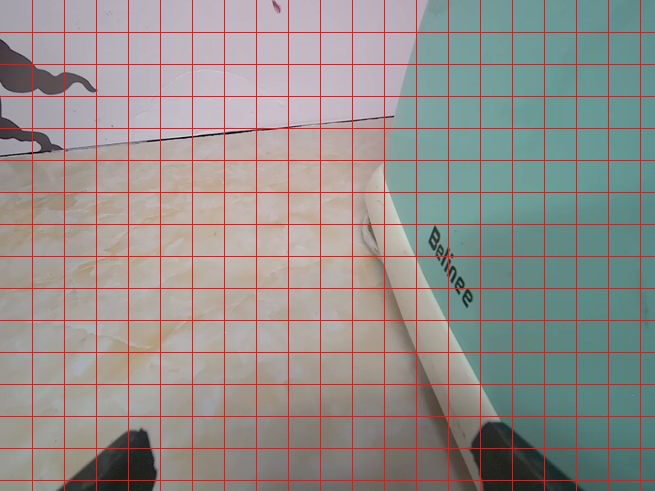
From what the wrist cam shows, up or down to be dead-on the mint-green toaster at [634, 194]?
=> up
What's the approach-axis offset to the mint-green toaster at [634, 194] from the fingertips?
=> about 0.9 in
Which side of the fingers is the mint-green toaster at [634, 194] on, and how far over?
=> 3.2 in right
